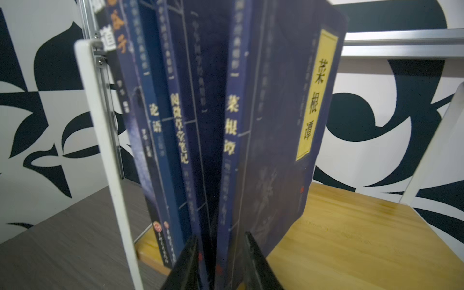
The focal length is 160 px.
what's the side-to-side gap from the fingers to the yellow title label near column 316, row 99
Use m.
It comes to 0.080 metres to the right.
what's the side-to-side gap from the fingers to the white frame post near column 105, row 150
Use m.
It comes to 0.076 metres to the left.
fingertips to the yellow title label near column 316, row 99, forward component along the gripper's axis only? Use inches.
Approx. 2.9 inches.
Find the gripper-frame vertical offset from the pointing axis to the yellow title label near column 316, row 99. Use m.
You'd move 0.060 metres up.
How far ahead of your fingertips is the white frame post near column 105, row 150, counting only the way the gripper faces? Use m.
Looks like 0.034 metres.
